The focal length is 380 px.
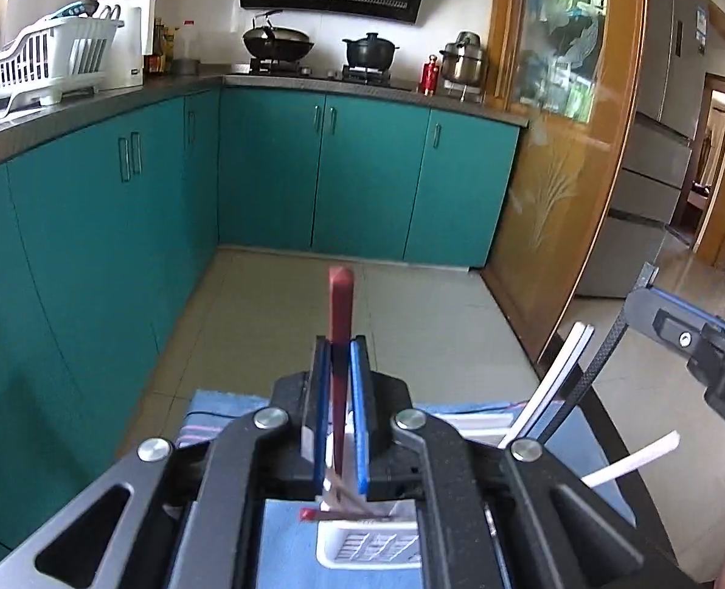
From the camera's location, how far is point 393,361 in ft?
4.191

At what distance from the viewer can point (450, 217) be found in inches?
65.97

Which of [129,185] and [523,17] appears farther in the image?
[523,17]

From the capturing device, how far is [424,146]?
1475mm

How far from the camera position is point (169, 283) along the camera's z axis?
3.522 ft

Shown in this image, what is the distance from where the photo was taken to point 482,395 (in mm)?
1192

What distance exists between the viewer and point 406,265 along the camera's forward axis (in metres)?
1.823

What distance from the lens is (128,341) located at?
2.656 feet

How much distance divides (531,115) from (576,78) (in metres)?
0.348

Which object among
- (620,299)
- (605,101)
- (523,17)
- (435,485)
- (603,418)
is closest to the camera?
(435,485)

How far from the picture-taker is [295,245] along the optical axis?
5.559 feet

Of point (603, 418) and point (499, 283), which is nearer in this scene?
point (603, 418)

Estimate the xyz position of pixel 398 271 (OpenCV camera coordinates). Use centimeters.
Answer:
(16.9, -11.0, 177.0)

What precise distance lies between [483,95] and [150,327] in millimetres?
1916

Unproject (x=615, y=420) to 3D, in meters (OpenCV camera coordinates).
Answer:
(0.967, 0.508, 1.132)

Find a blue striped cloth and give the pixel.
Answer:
[289,583]

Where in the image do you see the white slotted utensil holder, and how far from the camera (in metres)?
[368, 549], 0.246 metres

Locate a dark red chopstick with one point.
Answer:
[340,309]

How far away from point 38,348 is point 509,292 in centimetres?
166.9

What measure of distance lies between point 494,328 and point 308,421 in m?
1.546
